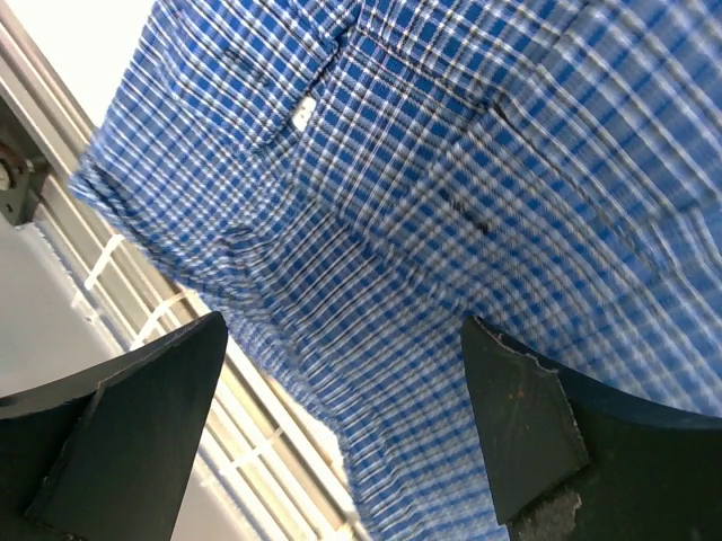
(1) Depth of the spot at x=624, y=396 from the viewer, in centimetres?
Solution: roughly 8.2 cm
(2) I'm wondering how far the spot at x=45, y=46 is from the spot at x=463, y=381. (in centimetres)
Solution: roughly 26.3 cm
(3) Where along the depth axis is the spot at x=158, y=358, counting from the camera, in centimetres?
Solution: roughly 10.1 cm
(4) Estimate the distance between the camera and the spot at x=463, y=381. (in centimetres)
Solution: roughly 16.8 cm
(5) what is distance of the spot at x=568, y=493 to the camera
(in centimetres)
Solution: roughly 7.5 cm
(6) Give me the direct distance from the spot at x=45, y=302 to the spot at x=624, y=396. (in centimetres)
Solution: roughly 38.8 cm
(7) How far from the spot at x=568, y=493 is the spot at x=158, y=358, in centimetres?
Solution: roughly 8.8 cm
(8) Along the viewing direction, how far away is the spot at x=45, y=46, in centimetres?
Solution: roughly 22.6 cm
